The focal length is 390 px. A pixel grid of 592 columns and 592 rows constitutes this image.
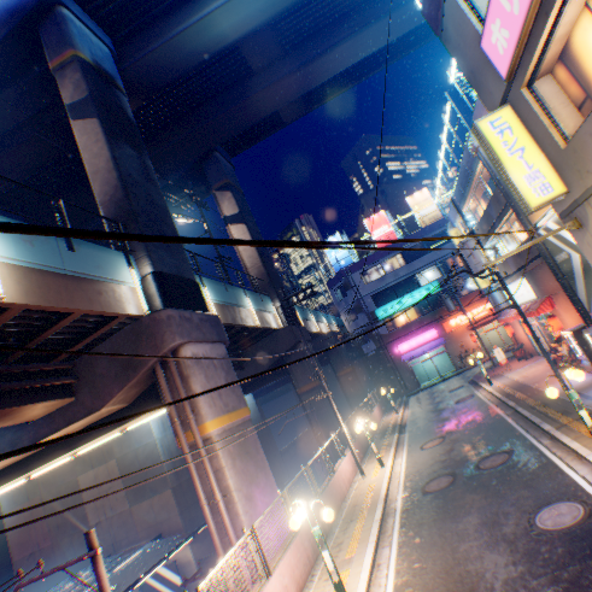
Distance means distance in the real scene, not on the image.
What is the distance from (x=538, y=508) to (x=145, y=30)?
27.0 m

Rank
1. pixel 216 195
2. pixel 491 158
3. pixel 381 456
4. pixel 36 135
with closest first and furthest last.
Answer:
pixel 491 158 → pixel 381 456 → pixel 36 135 → pixel 216 195

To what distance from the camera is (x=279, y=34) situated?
2463 cm

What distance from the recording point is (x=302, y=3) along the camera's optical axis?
2139 centimetres

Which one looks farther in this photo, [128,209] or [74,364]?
[128,209]

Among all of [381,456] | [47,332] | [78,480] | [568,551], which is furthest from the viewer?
[78,480]

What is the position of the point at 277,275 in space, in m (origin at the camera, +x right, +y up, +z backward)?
(-1.30, 1.70, -30.64)

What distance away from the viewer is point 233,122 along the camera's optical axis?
28.2 m

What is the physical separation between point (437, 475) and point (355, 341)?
32.1 meters

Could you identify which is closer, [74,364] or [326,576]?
[326,576]

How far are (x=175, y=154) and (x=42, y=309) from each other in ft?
71.1

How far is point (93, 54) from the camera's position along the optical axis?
1842 cm

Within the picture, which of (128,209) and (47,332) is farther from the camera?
(128,209)

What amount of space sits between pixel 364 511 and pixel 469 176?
718 inches

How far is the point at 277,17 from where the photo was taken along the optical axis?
21704 millimetres

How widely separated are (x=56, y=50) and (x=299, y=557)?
72.1 feet

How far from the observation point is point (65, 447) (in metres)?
16.0

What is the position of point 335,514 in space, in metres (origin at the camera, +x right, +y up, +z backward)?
(1.57, -8.16, -14.80)

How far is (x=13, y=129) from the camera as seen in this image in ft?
72.0

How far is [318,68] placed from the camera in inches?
1039

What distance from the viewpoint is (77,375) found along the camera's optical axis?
1443 centimetres

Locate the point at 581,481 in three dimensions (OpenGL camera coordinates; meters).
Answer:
(7.10, -4.58, -9.23)

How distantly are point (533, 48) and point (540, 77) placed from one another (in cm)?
122
